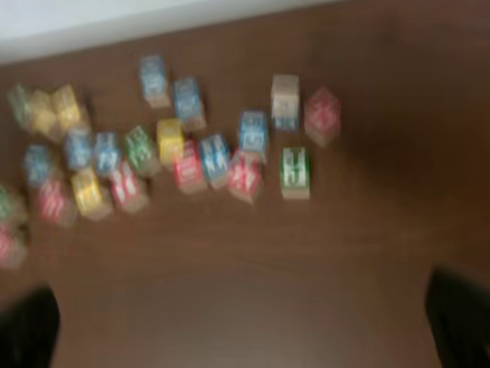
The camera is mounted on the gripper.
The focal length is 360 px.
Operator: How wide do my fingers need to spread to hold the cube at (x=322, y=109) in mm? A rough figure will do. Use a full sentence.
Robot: The real width of the cube at (x=322, y=109) is roughly 38 millimetres.
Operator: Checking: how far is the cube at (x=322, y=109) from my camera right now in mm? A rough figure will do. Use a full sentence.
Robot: The distance from the camera to the cube at (x=322, y=109) is 413 millimetres.
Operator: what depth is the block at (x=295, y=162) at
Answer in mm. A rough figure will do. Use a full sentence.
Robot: The camera sees the block at (x=295, y=162) at a depth of 400 millimetres.
